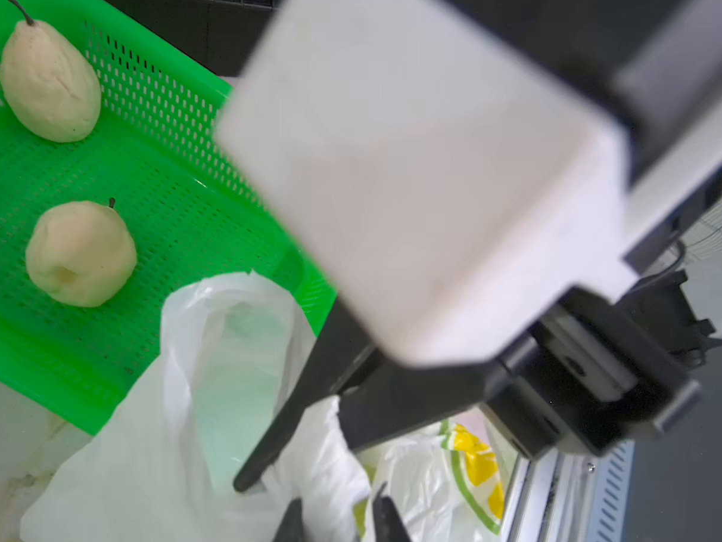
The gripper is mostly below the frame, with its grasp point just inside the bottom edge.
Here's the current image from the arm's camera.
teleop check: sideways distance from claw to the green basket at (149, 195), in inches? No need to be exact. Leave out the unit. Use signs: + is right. -7
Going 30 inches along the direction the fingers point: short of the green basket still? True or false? false
